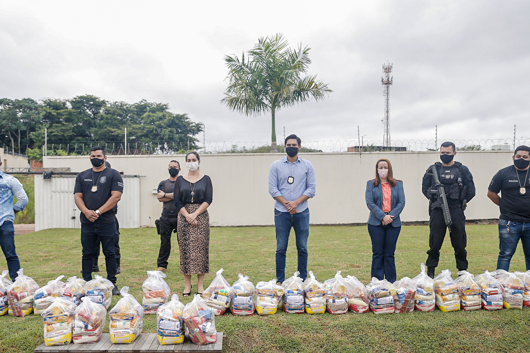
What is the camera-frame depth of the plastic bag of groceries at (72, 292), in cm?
409.0
